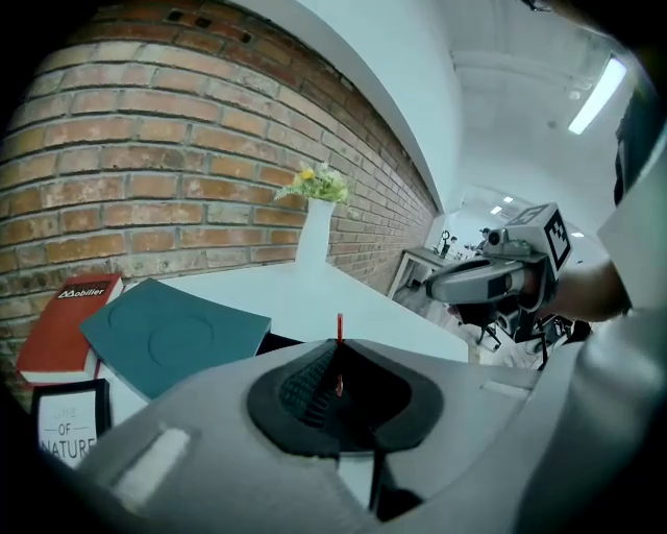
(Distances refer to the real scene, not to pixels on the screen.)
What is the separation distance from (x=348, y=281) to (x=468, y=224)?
177.49 inches

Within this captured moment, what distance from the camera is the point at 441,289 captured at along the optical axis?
0.139 metres

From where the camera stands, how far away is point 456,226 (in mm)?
3553

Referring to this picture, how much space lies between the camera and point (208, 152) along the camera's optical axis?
0.819 feet

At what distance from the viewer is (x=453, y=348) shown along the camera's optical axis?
1.040 ft

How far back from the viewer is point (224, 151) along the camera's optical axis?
27.3 cm

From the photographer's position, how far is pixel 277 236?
0.487 meters

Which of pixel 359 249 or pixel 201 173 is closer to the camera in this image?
pixel 201 173

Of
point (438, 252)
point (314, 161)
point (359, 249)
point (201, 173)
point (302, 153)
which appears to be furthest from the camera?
point (438, 252)

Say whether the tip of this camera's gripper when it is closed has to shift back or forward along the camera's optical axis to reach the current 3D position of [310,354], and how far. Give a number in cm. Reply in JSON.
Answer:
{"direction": "back", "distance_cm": 2.6}

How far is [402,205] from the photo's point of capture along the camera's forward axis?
1151 millimetres

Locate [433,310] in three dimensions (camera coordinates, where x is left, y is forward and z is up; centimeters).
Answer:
(-153.3, 221.1, -73.2)

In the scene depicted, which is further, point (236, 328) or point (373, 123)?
point (373, 123)

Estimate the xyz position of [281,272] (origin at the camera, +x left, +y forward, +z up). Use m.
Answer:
(0.171, 0.482, -0.027)

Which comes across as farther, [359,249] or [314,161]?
[359,249]

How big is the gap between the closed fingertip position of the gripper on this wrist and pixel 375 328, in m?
0.271

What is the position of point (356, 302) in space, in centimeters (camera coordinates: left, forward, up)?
(-5.8, 43.1, -10.9)

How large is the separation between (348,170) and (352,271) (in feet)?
1.901

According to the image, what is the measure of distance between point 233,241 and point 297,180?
0.238 m

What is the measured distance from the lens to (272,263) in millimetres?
514

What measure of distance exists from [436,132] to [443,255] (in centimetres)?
160.6

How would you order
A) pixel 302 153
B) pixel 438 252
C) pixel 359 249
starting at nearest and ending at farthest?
pixel 302 153, pixel 359 249, pixel 438 252

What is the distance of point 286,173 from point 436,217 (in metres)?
2.914

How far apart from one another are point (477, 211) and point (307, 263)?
15.446 feet

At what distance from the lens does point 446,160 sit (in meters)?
1.174

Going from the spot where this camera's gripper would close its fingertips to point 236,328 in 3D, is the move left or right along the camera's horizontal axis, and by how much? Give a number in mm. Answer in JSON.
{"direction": "left", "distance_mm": 134}

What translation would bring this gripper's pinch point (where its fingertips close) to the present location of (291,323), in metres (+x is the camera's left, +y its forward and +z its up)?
(0.099, 0.191, -0.068)
